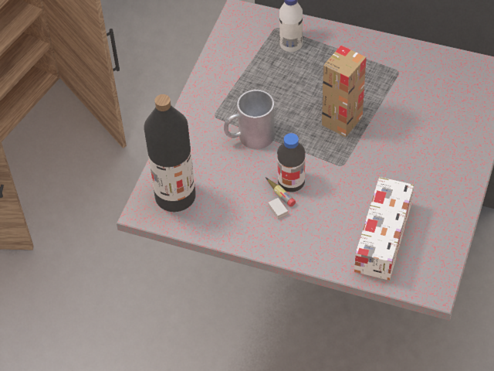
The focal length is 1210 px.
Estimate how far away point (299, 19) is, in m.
2.757
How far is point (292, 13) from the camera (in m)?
2.740
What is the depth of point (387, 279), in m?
2.448
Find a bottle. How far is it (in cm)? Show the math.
Pixel: (291, 164)
Opposite edges: (277, 162), (304, 162)
Span in the image = 304 - 277 = 27 px
Physical span ≈ 5.6 cm
Distance = focal length · physical span / span in the image = 1210 · 5.6 / 27 = 251.0 cm
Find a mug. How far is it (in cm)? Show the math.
Pixel: (254, 120)
Opposite edges: (242, 143), (269, 94)
Span in the image = √((269 - 242)² + (143 - 94)²) = 56 px
Physical span ≈ 12.4 cm
Distance = focal length · physical span / span in the image = 1210 · 12.4 / 56 = 267.9 cm
